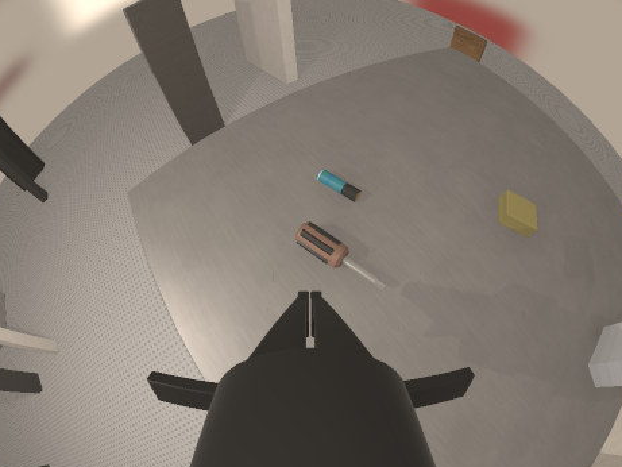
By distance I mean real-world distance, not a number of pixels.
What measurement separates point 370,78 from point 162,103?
6.654 feet

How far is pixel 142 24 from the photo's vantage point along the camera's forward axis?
0.623 metres

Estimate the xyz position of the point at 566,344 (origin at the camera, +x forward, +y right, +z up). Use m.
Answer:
(0.171, 0.322, -0.138)

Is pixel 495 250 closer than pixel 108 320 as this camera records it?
Yes

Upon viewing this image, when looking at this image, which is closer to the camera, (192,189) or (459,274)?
(459,274)

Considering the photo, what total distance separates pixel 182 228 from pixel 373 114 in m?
0.299

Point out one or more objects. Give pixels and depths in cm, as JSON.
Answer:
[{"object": "screwdriver", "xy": [329, 250], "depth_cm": 21.6}, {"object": "battery", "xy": [339, 185], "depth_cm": 25.8}, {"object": "block", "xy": [517, 213], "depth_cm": 22.4}]

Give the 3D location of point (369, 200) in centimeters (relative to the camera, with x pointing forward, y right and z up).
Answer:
(26.4, 6.3, 3.6)

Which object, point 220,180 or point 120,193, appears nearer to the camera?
point 220,180

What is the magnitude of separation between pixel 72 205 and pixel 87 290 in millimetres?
801

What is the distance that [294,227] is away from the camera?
0.254 m

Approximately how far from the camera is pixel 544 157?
0.297 metres

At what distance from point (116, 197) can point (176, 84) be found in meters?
0.801

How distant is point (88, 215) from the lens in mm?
1196

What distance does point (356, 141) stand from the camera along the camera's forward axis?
0.997 feet

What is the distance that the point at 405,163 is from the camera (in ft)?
0.937

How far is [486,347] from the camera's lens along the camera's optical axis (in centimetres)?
18.9

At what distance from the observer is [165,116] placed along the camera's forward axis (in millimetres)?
1538
